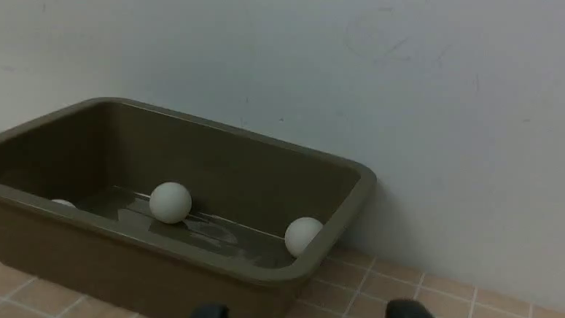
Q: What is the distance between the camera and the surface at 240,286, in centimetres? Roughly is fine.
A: 44 centimetres or so.
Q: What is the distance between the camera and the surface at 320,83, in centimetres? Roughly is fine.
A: 61 centimetres or so.
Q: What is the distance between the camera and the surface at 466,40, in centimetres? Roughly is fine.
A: 55 centimetres or so.
